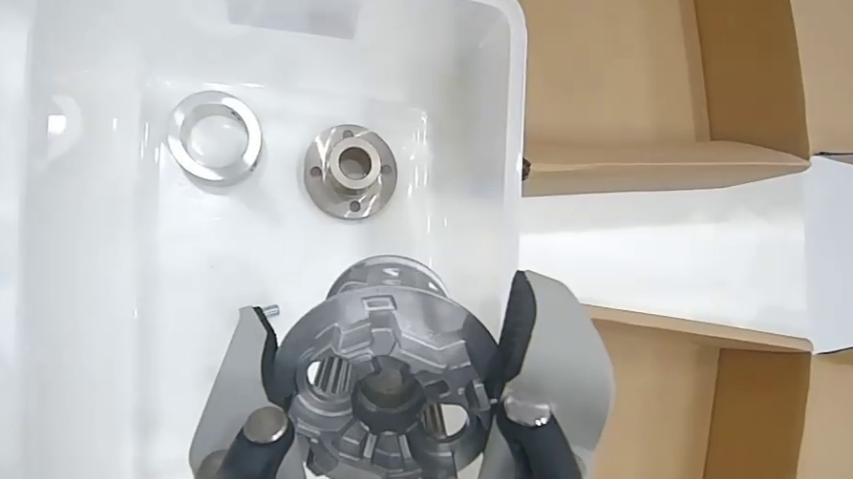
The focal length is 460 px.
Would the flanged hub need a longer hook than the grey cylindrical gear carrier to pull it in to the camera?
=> yes
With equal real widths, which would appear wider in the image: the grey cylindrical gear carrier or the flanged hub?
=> the grey cylindrical gear carrier
